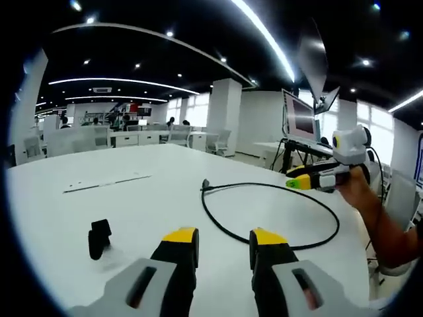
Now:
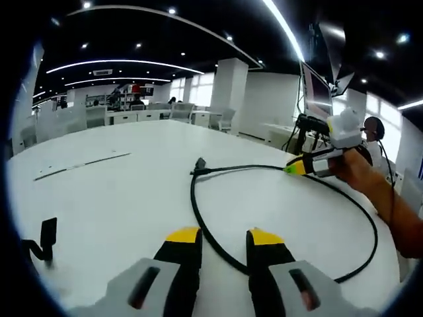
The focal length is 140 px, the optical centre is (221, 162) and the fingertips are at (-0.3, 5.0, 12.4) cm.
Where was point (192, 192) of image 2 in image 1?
[204, 201]
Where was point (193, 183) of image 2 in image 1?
[202, 196]
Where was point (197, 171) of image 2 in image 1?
[204, 188]
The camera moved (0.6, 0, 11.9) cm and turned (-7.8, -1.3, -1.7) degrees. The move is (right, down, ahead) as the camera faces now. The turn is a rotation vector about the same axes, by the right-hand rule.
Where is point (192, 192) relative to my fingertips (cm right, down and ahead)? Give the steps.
Match in image 1: (204, 201)
Lens distortion: small
Corrected for the turn = (204, 201) rotated by (7.8, 1.3, 1.7) degrees = (207, 181)
Shift in x = 207 − 192 = 15 px
Pixels from centre = 207 − 221 = -14 px
Depth = (focal length × move right − pixels from centre × move ahead) / shift = (140 × 0.6 − (-14) × 11.9) / 15 = (84 − (-166.6)) / 15 = 250.6 / 15 = 16.7 cm
Right of the camera ≈ -3.6 cm
Down from the camera ≈ 3.7 cm
From the fingertips = (right, down, depth) − fingertips = (-3.6, 3.7, 16.7) − (-0.3, 5.0, 12.4) = (-3.3, -1.3, 4.3) cm
Between the fingers? no
